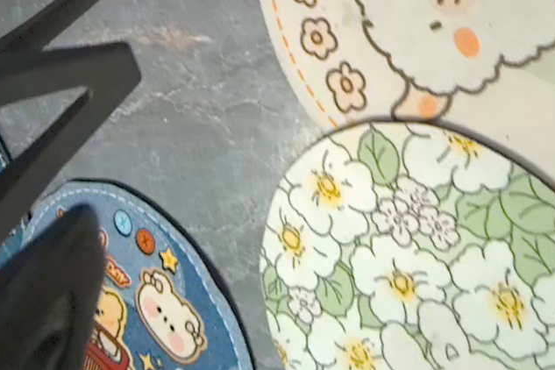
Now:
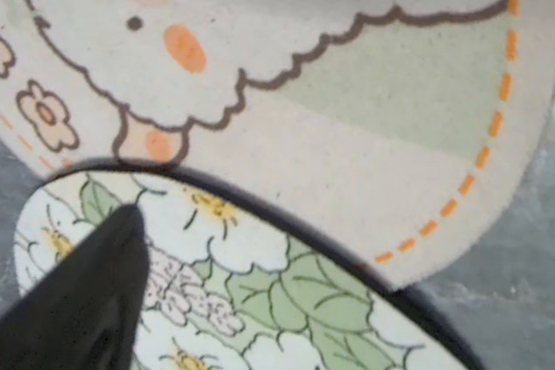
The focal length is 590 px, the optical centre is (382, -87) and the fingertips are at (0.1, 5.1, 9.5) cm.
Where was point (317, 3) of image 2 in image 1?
out of view
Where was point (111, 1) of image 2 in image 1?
[424, 11]
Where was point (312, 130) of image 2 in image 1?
[540, 93]
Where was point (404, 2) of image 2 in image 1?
out of view
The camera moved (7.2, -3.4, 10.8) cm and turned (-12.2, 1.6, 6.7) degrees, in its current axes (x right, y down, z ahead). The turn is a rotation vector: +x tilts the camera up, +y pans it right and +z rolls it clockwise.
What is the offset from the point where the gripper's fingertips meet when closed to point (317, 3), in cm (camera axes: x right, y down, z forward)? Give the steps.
In image 1: out of view, so can't triangulate
Depth by eye ~ 11.0 cm
Right of the camera = (x - centre x) * depth / focal length = (317 - 382) * 11.0 / 590 = -1.2 cm
Down from the camera = (y - centre y) * depth / focal length = (3 - (-87)) * 11.0 / 590 = 1.7 cm
From the fingertips = (right, down, depth) - fingertips = (-1.2, 1.7, 11.0) - (0.1, 5.1, 9.5) = (-1.3, -3.4, 1.5) cm
Between the fingers? no
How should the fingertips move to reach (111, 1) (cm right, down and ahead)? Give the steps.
In image 1: (424, 11)
Lens distortion: small
Without the rotation = (424, 11) rotated by (12.2, -1.6, -6.7) degrees = (411, -120)
Parallax in x = 411 - 111 = 300 px
Pixels from centre = 411 - 382 = 29 px
Depth = (focal length * move right - pixels from centre * move ahead) / parallax = (590 * 7.2 - 29 * 10.8) / 300 = (4248 - 313.2) / 300 = 3934.8 / 300 = 13.1 cm
Right of the camera ~ -6.0 cm
Down from the camera ~ 1.8 cm
From the fingertips = (right, down, depth) - fingertips = (-6.0, 1.8, 13.1) - (0.1, 5.1, 9.5) = (-6.1, -3.3, 3.6) cm
Between the fingers? no
